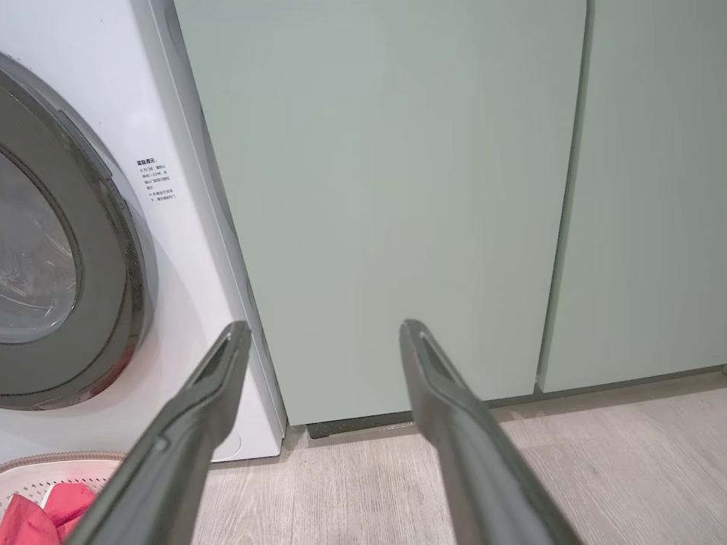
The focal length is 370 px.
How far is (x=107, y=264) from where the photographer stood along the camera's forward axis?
0.419m

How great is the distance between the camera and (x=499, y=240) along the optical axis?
522 millimetres

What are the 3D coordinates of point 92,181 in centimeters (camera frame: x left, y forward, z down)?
(29.3, 37.9, -10.0)

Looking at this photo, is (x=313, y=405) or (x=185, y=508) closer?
(x=185, y=508)

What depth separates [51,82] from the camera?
1.196ft

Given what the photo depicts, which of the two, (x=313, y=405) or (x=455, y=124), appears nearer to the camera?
(x=455, y=124)

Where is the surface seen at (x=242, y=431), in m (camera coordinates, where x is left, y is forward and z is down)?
(0.208, 0.606, 0.277)

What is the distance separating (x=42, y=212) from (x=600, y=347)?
2.736 feet

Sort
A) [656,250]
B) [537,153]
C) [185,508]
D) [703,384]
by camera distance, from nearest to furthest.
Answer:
[185,508]
[537,153]
[656,250]
[703,384]

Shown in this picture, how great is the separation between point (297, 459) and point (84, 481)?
35.7cm

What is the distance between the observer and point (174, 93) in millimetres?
396

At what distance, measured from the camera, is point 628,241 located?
0.545 m

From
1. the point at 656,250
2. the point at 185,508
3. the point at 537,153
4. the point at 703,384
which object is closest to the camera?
the point at 185,508

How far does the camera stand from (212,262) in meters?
0.468

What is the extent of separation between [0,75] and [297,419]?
0.586 metres

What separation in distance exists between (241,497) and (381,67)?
67.8cm

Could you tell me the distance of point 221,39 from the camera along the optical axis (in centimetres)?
38.4

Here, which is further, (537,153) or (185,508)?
(537,153)

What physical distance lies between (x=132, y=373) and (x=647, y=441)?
857mm

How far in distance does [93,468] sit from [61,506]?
0.208ft

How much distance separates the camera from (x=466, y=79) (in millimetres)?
434

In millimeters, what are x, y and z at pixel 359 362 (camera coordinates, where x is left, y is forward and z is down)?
(6, 580, 144)

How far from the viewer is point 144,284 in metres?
0.430
